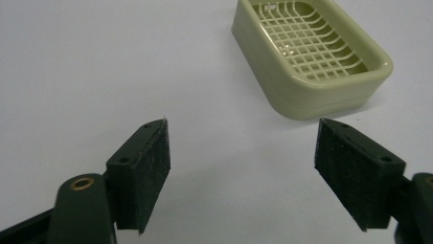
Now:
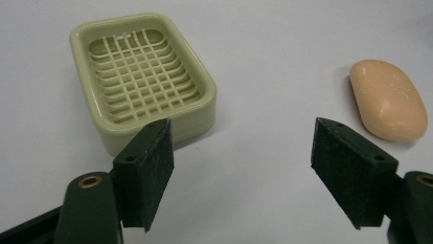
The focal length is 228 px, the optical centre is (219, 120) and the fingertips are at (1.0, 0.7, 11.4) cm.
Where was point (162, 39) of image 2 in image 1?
[312, 12]
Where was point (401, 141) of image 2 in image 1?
out of view
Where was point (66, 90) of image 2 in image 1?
[224, 48]
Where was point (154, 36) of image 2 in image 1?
[301, 9]
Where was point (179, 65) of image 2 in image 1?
[335, 37]
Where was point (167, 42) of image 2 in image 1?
[319, 15]
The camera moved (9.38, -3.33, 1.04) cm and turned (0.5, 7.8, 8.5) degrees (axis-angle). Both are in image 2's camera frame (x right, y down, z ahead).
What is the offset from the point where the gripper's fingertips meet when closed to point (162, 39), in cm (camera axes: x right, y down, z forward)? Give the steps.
Match in image 1: (312, 12)
Lens distortion: small
Without the rotation = (312, 12) rotated by (-0.5, -7.8, -8.5) degrees = (262, 9)
Shift in x = 262 - 162 = 100 px
Pixels from centre = 262 - 219 = 43 px
Depth = (focal length * move right - pixels from centre * move ahead) / shift = (228 * 9.38 - 43 * 1.04) / 100 = (2138.64 - 44.72) / 100 = 2093.92 / 100 = 20.9 cm
Right of the camera = (x - centre x) * depth / focal length = (162 - 219) * 20.9 / 228 = -5.2 cm
Down from the camera = (y - centre y) * depth / focal length = (39 - 120) * 20.9 / 228 = -7.4 cm
From the fingertips = (right, down, depth) - fingertips = (-5.2, -7.4, 20.9) - (1.0, 0.7, 11.4) = (-6.2, -8.1, 9.5) cm
Would closing now pinch that exact spot? no
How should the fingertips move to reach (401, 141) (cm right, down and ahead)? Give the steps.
Match in image 1: out of view, so can't triangulate
Estimated depth: about 18.5 cm
Right of the camera = (x - centre x) * depth / focal length = (401 - 219) * 18.5 / 228 = 14.8 cm
Down from the camera = (y - centre y) * depth / focal length = (141 - 120) * 18.5 / 228 = 1.7 cm
From the fingertips = (right, down, depth) - fingertips = (14.8, 1.7, 18.5) - (1.0, 0.7, 11.4) = (13.8, 1.0, 7.1) cm
Would closing now pinch that exact spot? no
